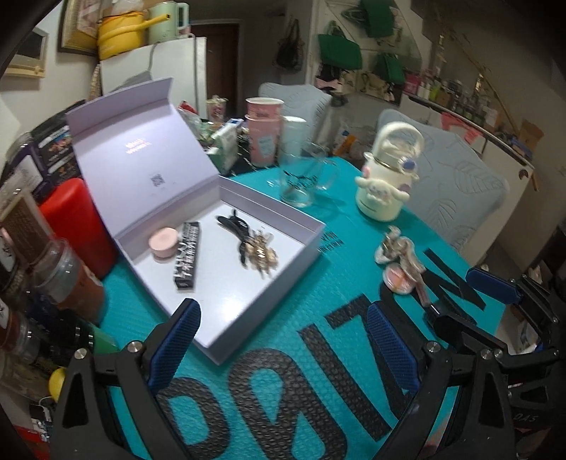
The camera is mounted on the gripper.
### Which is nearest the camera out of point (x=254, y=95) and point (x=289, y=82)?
Point (x=289, y=82) is the nearer one.

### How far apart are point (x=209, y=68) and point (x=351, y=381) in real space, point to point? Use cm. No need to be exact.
About 416 centimetres.

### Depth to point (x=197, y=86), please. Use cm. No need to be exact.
Estimated at 79 centimetres.

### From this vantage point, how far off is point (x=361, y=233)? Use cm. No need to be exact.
The depth is 38 centimetres.

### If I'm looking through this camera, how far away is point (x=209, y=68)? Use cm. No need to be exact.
It's 268 centimetres away.

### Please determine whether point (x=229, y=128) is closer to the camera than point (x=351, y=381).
No

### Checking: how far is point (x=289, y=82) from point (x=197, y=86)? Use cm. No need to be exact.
Straight line: 161 centimetres.

